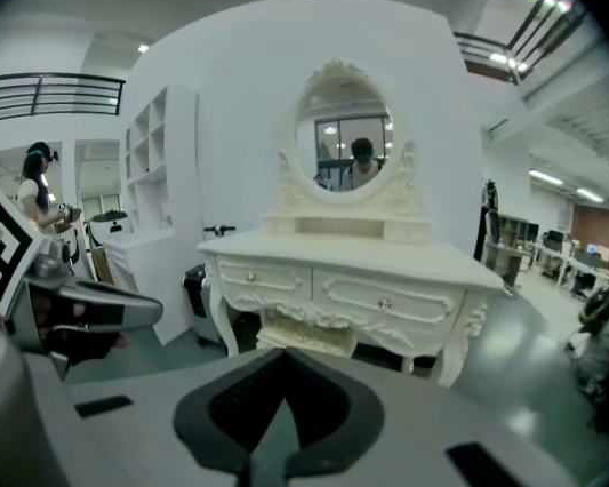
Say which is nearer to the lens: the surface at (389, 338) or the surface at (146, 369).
The surface at (389, 338)
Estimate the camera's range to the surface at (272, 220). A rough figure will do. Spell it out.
Seven hundred eighty-two millimetres
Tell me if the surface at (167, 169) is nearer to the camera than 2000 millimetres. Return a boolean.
True
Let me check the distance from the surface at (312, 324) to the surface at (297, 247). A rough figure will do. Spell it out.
Two hundred forty-five millimetres
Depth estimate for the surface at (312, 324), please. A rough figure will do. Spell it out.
Five hundred one millimetres
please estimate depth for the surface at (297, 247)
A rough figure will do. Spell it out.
Five hundred thirty-eight millimetres
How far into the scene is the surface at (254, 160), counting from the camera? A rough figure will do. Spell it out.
Eight hundred ninety-six millimetres
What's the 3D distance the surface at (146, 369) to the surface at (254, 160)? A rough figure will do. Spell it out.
One thousand four hundred seventy-seven millimetres
